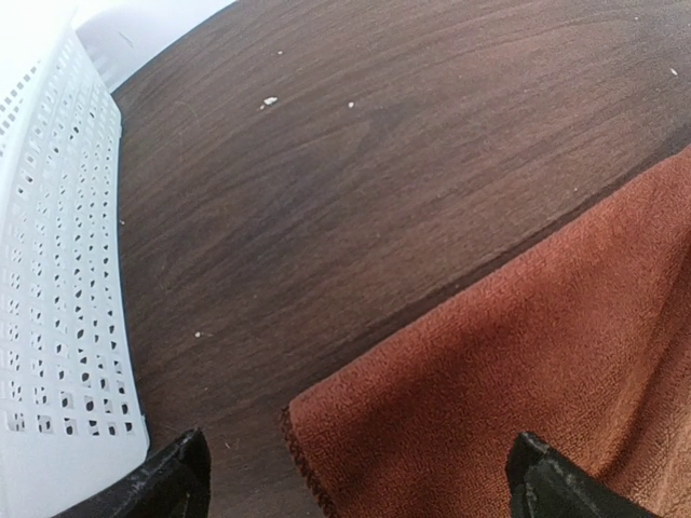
### To place the cloth at (565, 348) at the white perforated basket at (72, 432), which direction across the image would it travel, left or right?
left

### To place the white perforated basket at (72, 432) at the cloth at (565, 348), would a person move it down or up in the picture?
up

### If the gripper travels 0.05m the way it's pointing, do its fingertips stop short of the point level with the cloth at (565, 348)? Answer yes or no.
no

